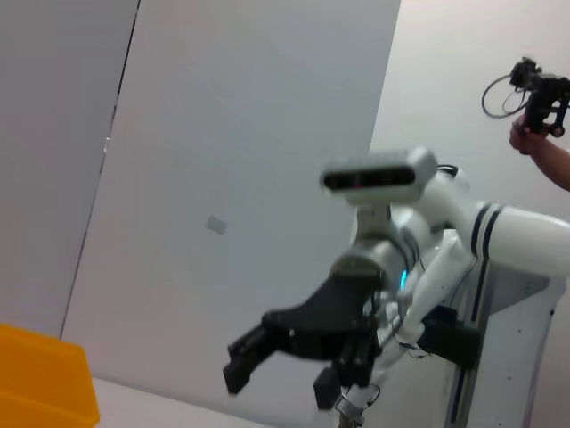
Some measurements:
1. The point at [89, 179] is how far from the camera?
[a] 82.7cm
[b] 132.0cm
a
2. For this image, determine the depth of the point at [36, 100].
[a] 12.4cm
[b] 77.4cm
[c] 42.1cm
[d] 22.9cm
b
3. I need to know: is the point at [541, 302] nearer the camera than the point at [85, 293] is?
[a] No
[b] Yes
a
4. how far away is the point at [487, 20] from the camera in this shot
[a] 93.7cm
[b] 237.3cm
[c] 377.7cm
[d] 149.1cm
b
5. Is it the case that the point at [290, 82] lies farther from the camera than the point at [431, 367]?
[a] No
[b] Yes
a
6. Measure the point at [89, 179] to the point at [431, 367], straight line.
[a] 73.5cm
[b] 329.3cm
[c] 121.1cm
[d] 199.7cm
d
